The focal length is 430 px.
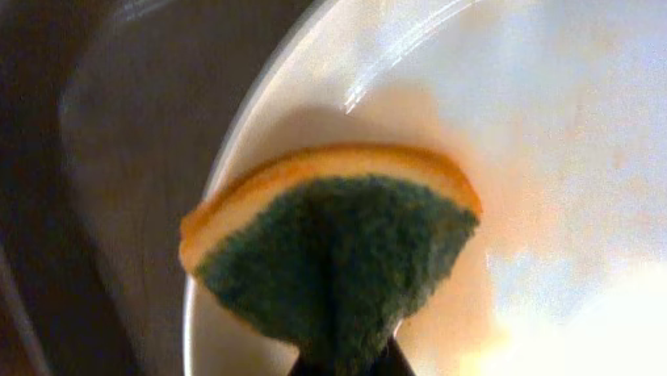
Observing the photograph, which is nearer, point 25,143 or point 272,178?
point 272,178

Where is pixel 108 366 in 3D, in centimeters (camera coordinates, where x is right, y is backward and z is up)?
(-5.9, -11.3, -4.7)

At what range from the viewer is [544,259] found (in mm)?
95

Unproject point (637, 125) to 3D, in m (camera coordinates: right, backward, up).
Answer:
(0.066, -0.089, 0.014)

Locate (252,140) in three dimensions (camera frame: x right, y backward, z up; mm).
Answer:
(-18, -96, 11)

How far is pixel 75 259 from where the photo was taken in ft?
0.373

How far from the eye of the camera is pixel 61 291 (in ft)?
0.376

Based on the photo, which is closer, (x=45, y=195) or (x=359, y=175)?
(x=359, y=175)

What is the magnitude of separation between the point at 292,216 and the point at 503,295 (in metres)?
0.053

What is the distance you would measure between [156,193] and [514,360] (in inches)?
3.80

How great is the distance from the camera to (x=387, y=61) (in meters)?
0.096

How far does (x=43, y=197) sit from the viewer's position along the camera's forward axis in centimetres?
11.4

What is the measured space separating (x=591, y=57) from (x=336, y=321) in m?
0.077

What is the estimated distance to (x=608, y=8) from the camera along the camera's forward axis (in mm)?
87

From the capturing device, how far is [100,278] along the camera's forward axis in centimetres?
11.3

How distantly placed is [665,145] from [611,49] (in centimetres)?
2.4

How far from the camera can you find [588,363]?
95 millimetres

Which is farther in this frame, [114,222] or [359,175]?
[114,222]

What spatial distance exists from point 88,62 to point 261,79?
0.047 meters

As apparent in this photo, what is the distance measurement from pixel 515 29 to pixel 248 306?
0.082 m

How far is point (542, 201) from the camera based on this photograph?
94 mm
